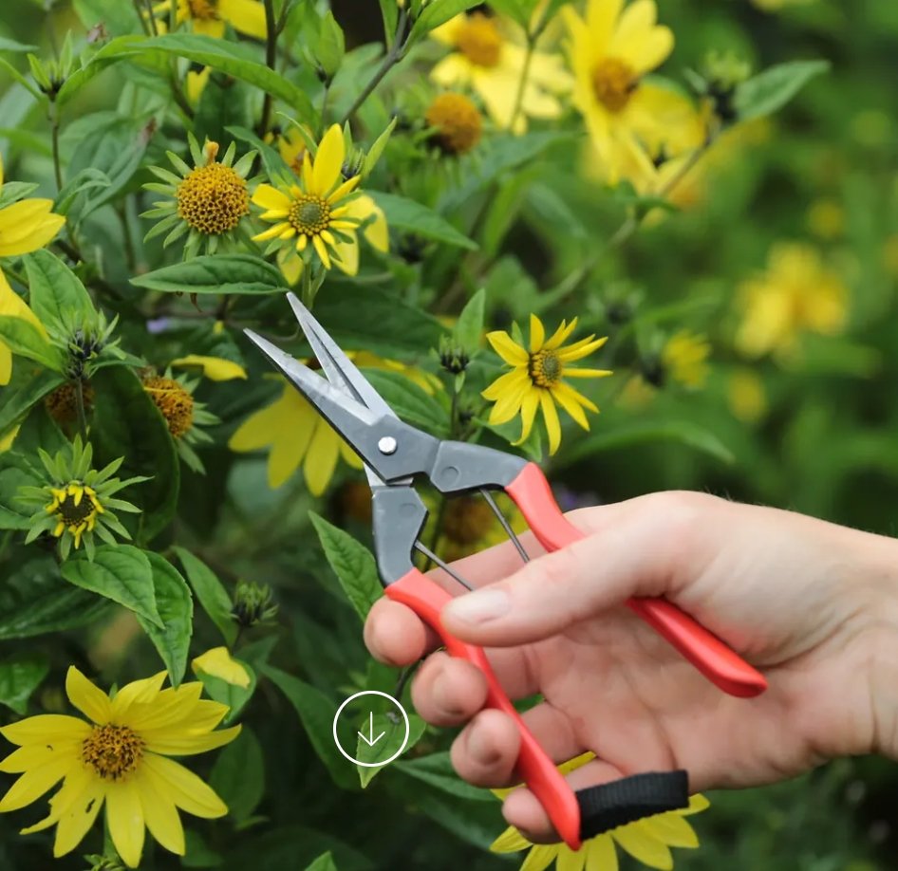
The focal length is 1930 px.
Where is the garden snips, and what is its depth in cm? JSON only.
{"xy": [428, 597], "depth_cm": 58.1}
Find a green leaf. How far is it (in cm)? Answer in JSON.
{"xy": [137, 445], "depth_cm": 59.6}
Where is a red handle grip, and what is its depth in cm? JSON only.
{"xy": [496, 697], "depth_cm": 57.7}
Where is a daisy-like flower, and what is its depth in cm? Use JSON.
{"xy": [308, 431], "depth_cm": 67.1}
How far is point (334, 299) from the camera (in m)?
0.65
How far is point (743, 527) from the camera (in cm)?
61.2
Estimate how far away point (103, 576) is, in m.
0.57
